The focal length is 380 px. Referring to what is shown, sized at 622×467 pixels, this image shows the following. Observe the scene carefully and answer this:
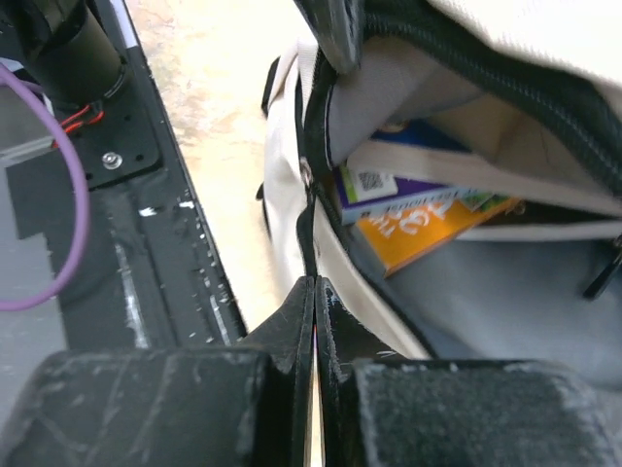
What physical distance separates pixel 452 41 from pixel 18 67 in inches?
12.20

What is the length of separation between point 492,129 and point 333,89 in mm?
96

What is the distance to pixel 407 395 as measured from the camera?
0.03 meters

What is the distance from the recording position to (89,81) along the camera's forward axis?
0.29 meters

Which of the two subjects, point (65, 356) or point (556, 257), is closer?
point (65, 356)

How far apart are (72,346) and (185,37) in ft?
0.91

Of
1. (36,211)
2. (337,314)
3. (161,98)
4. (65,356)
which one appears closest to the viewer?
(65,356)

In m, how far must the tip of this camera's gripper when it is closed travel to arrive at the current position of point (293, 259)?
0.07

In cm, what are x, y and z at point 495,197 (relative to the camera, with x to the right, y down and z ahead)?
(10.9, -2.6, 23.6)

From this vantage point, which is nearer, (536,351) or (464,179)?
(464,179)

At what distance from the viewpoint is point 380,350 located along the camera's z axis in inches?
3.18

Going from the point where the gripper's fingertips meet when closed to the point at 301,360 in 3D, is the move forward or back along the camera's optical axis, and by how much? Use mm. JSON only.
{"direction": "back", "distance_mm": 76}

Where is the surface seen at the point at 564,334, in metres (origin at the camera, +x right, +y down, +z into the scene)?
(0.162, 0.062, 0.249)

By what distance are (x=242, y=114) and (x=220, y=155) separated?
0.137 feet

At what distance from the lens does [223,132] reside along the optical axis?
0.31m

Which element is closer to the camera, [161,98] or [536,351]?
[536,351]

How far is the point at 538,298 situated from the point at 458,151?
0.403 feet

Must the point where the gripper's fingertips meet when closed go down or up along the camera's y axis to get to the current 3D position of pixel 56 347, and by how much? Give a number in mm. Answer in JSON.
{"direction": "down", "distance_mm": 54}

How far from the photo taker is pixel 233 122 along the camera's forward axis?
12.43 inches

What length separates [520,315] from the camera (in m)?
0.25

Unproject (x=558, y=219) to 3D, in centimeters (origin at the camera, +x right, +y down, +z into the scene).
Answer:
(16.0, -1.3, 25.2)

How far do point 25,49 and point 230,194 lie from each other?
0.509 ft

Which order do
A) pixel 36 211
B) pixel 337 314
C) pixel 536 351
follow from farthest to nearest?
pixel 36 211
pixel 536 351
pixel 337 314

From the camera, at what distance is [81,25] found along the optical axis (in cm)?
26.1

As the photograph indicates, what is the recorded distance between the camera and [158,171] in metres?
0.30

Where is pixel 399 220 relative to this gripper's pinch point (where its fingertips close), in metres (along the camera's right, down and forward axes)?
(0.049, -0.029, 0.078)

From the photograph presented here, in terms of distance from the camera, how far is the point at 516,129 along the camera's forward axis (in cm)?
19.0
